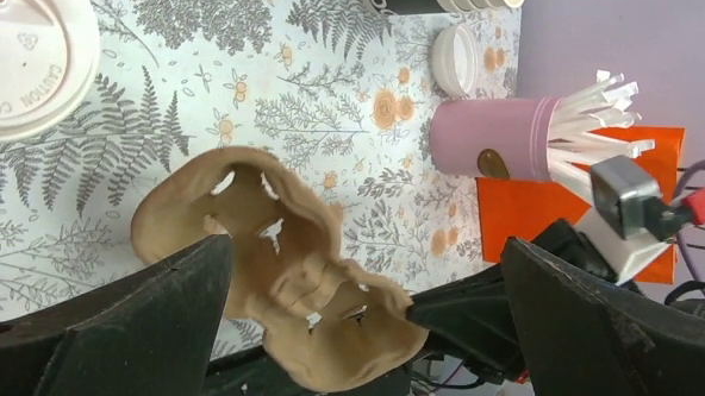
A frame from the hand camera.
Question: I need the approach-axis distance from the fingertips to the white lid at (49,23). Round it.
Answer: 9 cm

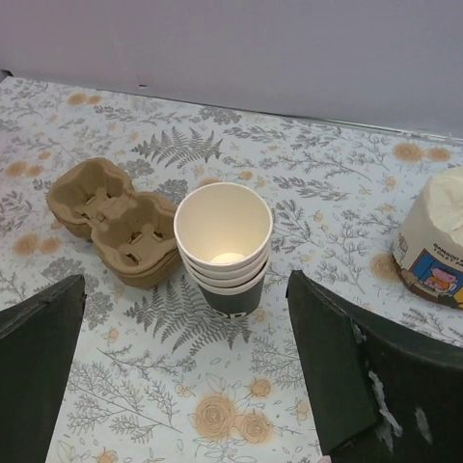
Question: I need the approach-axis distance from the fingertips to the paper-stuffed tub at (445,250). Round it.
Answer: 13 cm

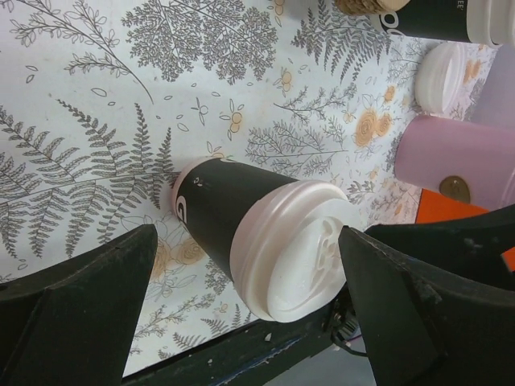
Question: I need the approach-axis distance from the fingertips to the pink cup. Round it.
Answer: 21 cm

